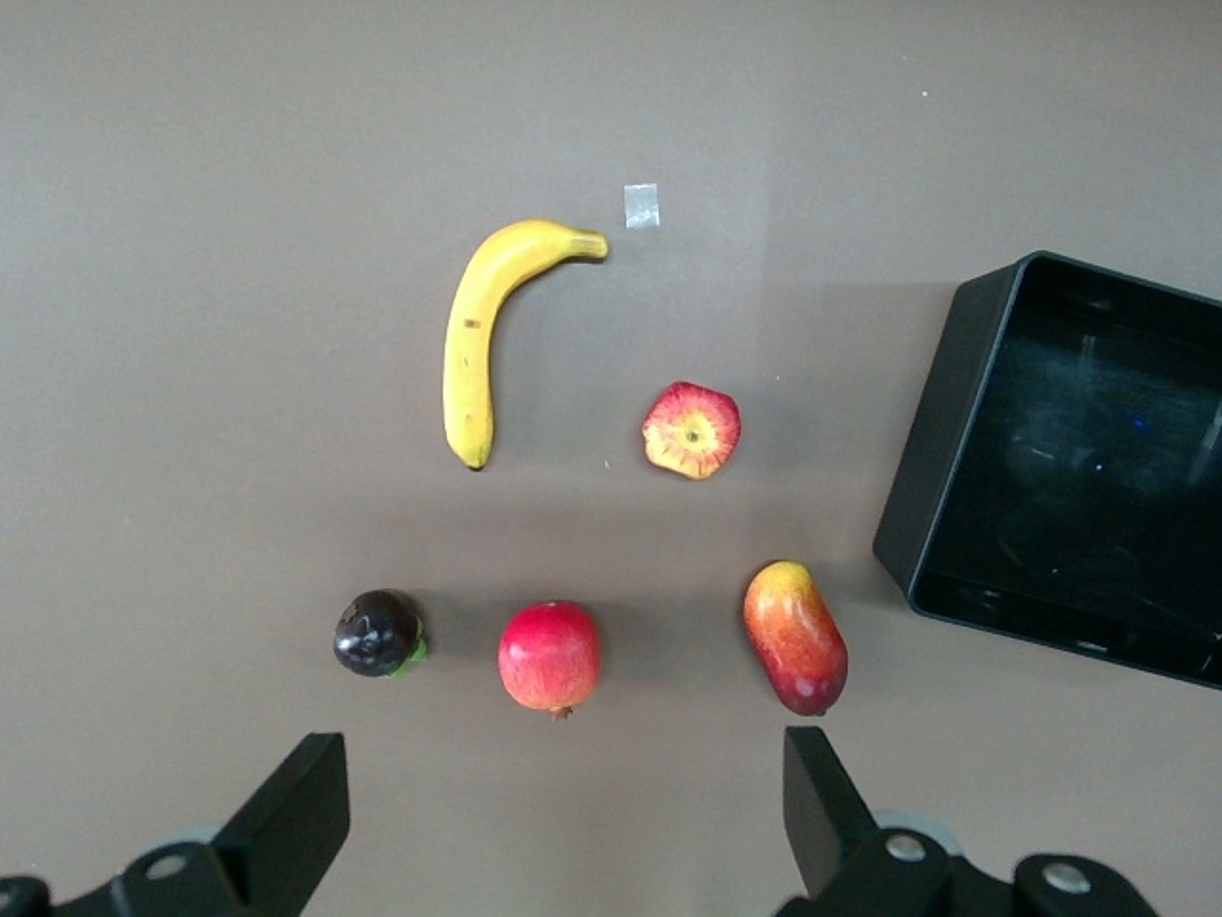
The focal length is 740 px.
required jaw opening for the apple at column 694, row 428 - 6.3cm
